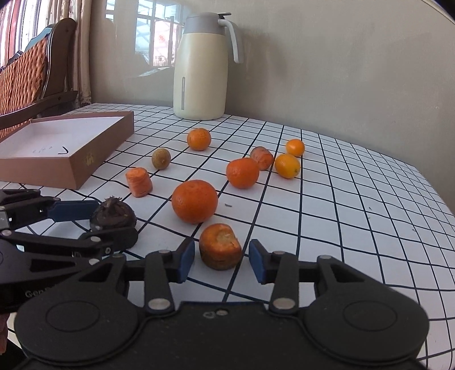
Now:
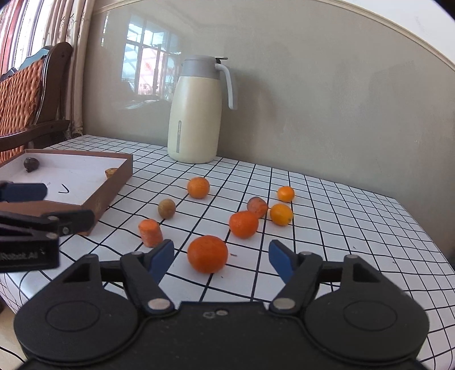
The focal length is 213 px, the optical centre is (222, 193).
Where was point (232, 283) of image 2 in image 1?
hidden
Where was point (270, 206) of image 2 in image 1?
[276, 158]
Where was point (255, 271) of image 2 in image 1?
[251, 224]
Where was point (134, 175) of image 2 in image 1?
[136, 132]
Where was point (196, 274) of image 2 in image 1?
[182, 225]
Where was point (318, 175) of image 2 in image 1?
[333, 135]
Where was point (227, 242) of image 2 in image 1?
[222, 192]
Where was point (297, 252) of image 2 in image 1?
[303, 206]
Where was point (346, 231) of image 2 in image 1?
[361, 190]
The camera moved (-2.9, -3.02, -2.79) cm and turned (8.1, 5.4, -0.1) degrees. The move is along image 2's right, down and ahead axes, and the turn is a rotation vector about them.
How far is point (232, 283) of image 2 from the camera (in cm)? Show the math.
In image 1: hidden, so can't triangulate
Depth: about 21.0 cm
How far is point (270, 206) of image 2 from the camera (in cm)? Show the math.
In image 1: (276, 158)
Lens distortion: small
With the camera's turn undone = (276, 158) rotated by (-8.1, -5.4, 0.1) degrees = (255, 189)
Parallax in y = 189 - 206 = -17 px
Pixels from centre = 189 - 193 = -4 px
Depth = (focal length * move down - pixels from centre * move ahead) / parallax = (213 * (-3.02) - (-4) * (-2.79)) / (-17) = (-643.26 - 11.16) / (-17) = -654.42 / (-17) = 38.5 cm
